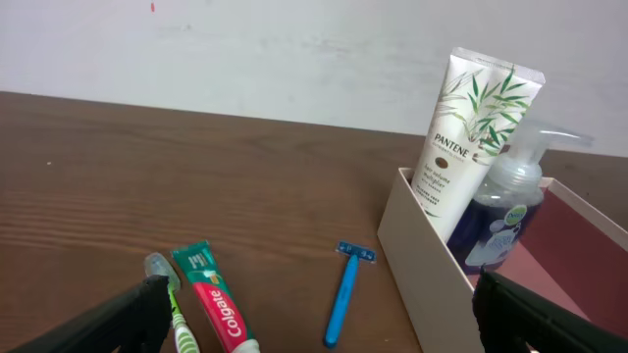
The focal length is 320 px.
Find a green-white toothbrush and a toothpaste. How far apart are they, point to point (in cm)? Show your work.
Green-white toothbrush: at (158, 266), depth ≈ 26.1 cm
Toothpaste: at (194, 260), depth ≈ 28.5 cm
Offset across the image ≈ 2.1 cm
Depth offset = 28.5 - 26.1 = 2.4 cm
Distance = √(offset across the image² + depth offset²) = √(2.1² + 2.4²) = 3.2 cm
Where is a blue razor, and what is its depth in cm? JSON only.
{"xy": [358, 253], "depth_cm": 33.4}
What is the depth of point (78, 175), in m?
0.380
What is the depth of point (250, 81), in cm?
56.2
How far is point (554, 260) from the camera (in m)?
0.345
